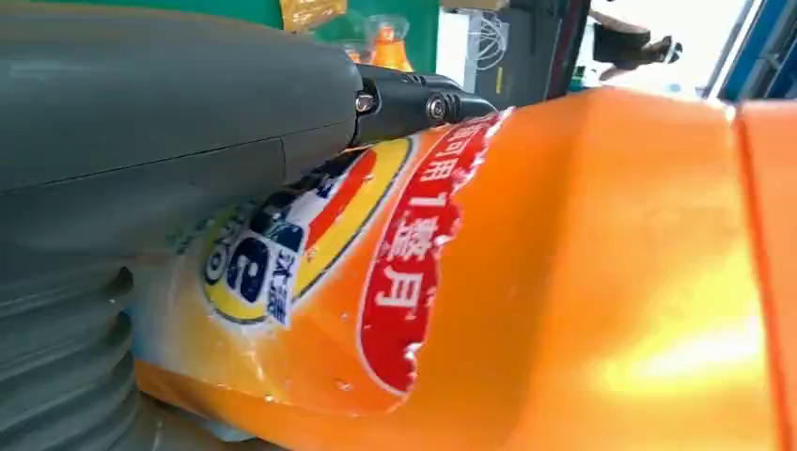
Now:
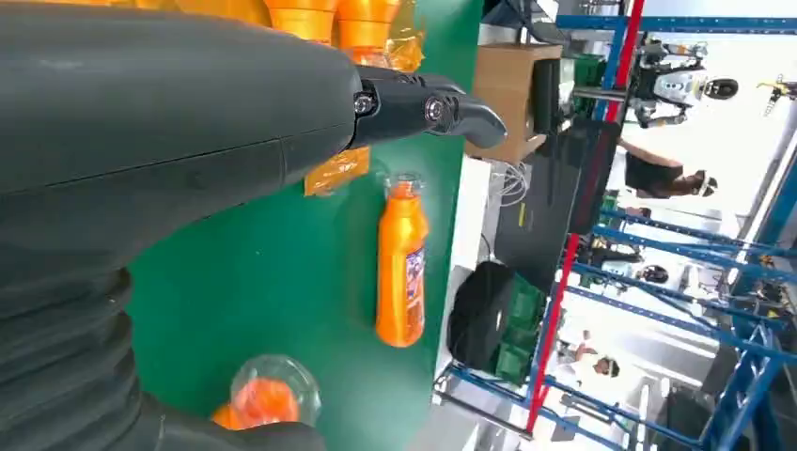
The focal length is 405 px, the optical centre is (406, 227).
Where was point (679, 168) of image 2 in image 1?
[646, 34]
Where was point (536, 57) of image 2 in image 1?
out of view
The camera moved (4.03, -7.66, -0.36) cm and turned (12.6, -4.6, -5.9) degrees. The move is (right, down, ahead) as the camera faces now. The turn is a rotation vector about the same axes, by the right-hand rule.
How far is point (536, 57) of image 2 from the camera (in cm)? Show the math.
Same point in image 1: out of view, so can't triangulate
Depth by eye ≈ 64.6 cm
